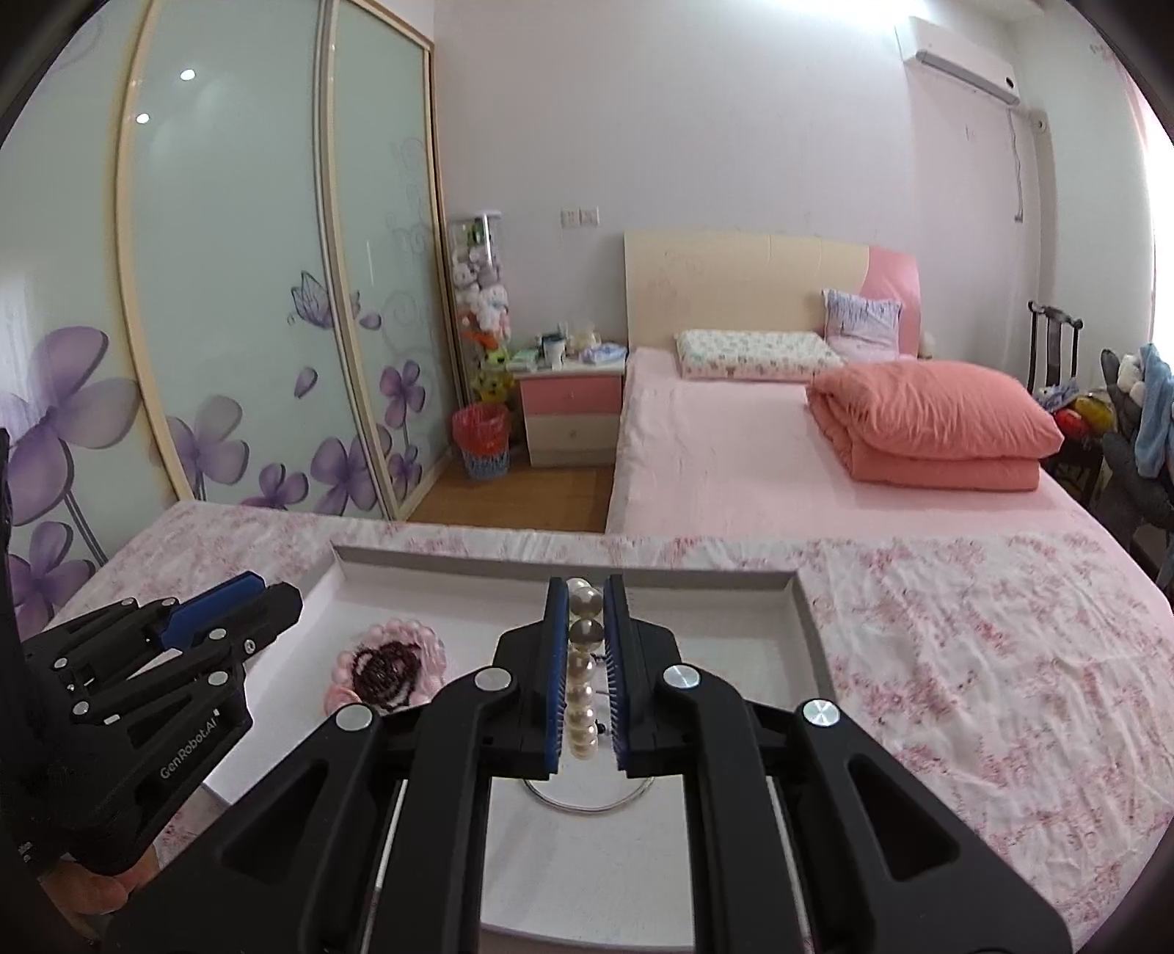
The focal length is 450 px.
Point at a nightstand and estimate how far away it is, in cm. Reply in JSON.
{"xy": [572, 405], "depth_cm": 191.1}
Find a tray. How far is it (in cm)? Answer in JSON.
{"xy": [629, 859], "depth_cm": 14.0}
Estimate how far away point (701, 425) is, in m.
1.293
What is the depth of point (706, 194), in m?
1.725
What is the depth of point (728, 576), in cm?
26.1
